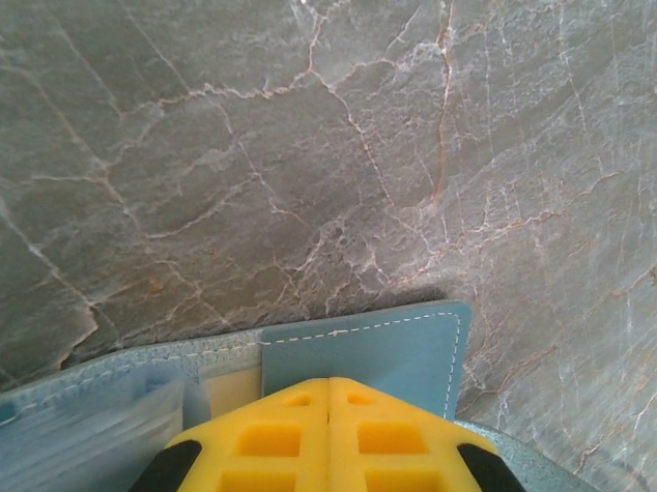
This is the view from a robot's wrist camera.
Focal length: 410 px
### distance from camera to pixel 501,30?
approximately 9.4 cm

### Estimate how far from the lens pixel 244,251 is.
approximately 7.9 cm

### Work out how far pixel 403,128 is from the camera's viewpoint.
approximately 8.9 cm

